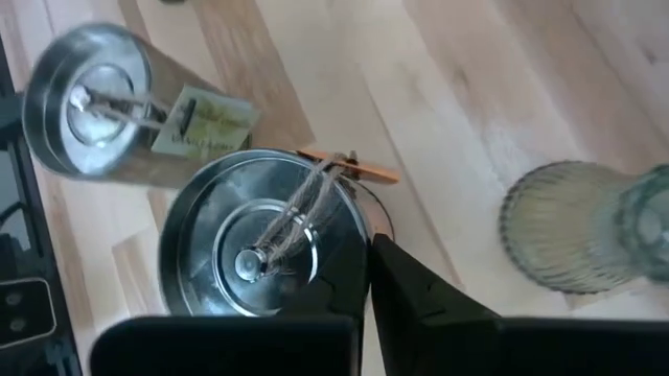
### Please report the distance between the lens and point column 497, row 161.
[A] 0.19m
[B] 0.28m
[A]

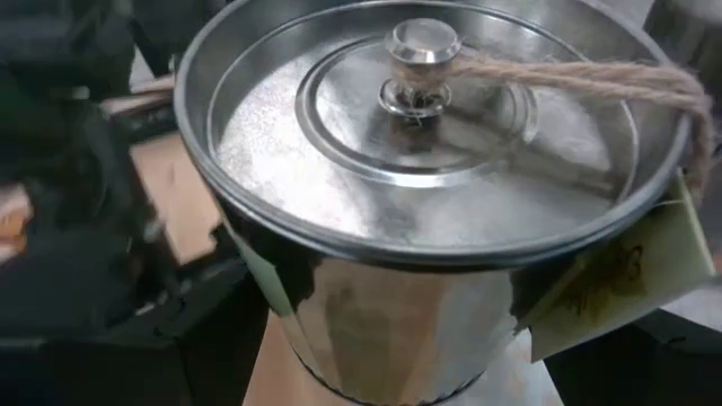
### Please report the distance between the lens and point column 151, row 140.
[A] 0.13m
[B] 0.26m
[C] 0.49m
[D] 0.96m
[C]

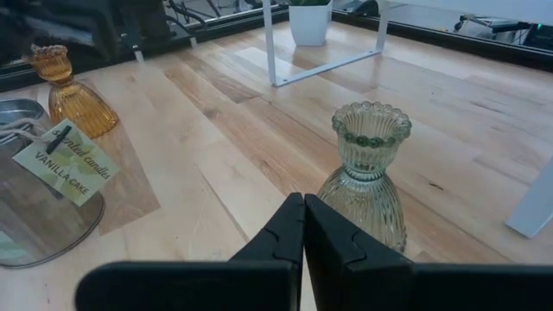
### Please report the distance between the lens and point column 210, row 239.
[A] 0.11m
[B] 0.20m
[B]

